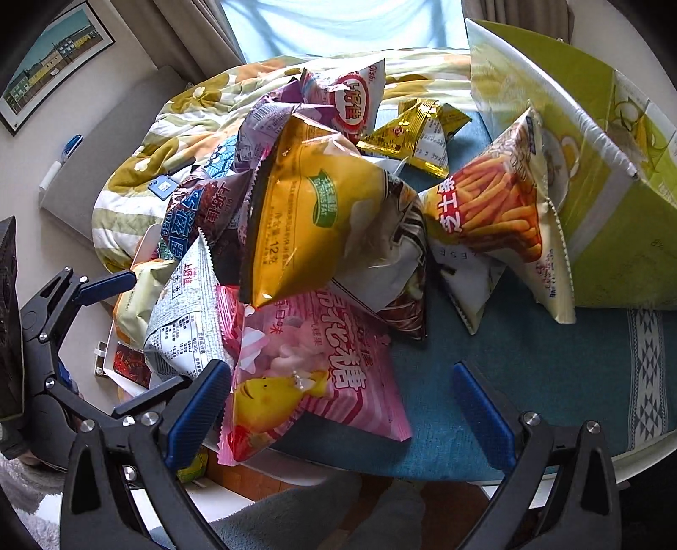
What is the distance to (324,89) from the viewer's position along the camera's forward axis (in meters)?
0.197

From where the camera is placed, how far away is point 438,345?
15.0 centimetres

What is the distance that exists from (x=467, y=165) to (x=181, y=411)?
156mm

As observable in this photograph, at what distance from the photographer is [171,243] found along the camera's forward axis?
0.180 m

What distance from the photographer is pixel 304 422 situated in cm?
15.3

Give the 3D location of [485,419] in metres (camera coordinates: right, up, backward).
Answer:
(0.051, -0.047, -0.072)

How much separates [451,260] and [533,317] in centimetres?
7.9

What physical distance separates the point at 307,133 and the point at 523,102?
14.2cm

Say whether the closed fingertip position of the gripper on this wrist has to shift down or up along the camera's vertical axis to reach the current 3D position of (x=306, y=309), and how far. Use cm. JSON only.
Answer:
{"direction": "up", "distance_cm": 2.5}

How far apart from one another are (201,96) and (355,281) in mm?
1233

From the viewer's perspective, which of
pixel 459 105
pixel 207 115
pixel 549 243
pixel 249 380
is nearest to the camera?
pixel 549 243

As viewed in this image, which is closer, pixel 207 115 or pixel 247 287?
pixel 247 287

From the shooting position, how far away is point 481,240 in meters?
0.099

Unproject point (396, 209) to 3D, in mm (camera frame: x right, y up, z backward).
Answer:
(25, 34, -108)

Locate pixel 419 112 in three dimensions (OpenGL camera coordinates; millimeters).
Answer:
(69, 153, -180)

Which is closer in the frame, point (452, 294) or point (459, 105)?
point (452, 294)

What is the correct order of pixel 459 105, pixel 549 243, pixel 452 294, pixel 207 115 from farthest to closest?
pixel 207 115, pixel 459 105, pixel 452 294, pixel 549 243

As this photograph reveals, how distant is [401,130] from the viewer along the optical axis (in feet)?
0.611

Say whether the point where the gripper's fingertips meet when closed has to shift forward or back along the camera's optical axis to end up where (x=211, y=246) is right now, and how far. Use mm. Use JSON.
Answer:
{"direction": "forward", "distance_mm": 52}

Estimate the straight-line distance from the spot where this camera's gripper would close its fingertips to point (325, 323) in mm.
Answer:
20

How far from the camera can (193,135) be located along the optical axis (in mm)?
729

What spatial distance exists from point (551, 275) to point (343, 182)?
0.097m

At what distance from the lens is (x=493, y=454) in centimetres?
6.2

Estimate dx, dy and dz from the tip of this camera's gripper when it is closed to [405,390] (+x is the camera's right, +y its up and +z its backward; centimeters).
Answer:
(3.9, -2.6, -1.5)

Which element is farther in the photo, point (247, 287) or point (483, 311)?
point (483, 311)

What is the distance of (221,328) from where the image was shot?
0.456ft

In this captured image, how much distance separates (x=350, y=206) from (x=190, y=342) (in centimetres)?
11.2
